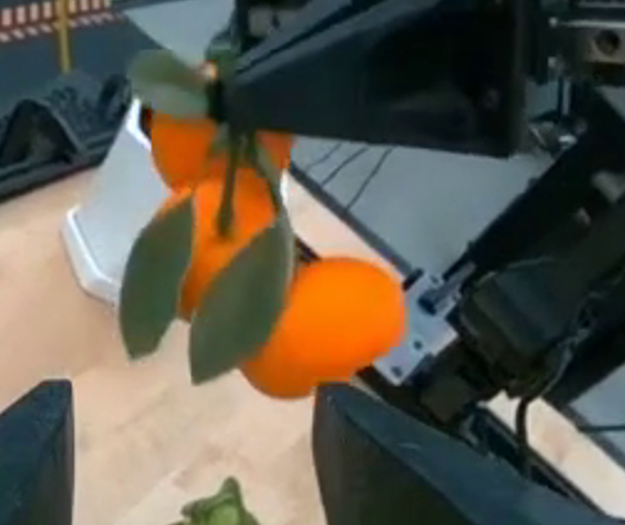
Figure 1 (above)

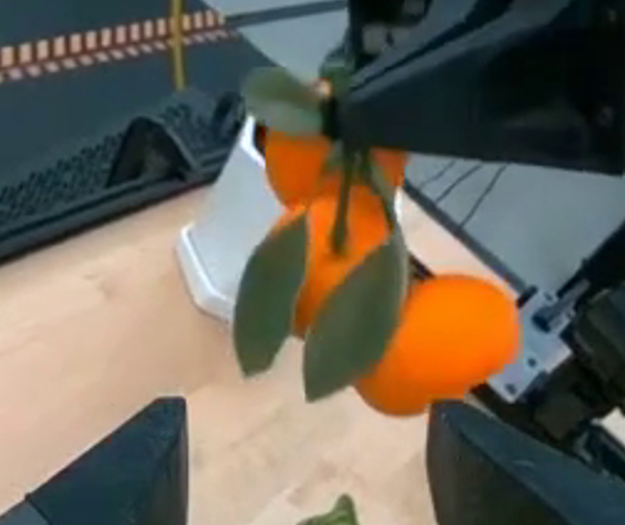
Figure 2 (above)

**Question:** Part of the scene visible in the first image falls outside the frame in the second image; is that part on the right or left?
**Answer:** right

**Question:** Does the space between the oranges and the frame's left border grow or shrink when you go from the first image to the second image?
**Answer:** grow

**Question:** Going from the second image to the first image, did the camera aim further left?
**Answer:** no

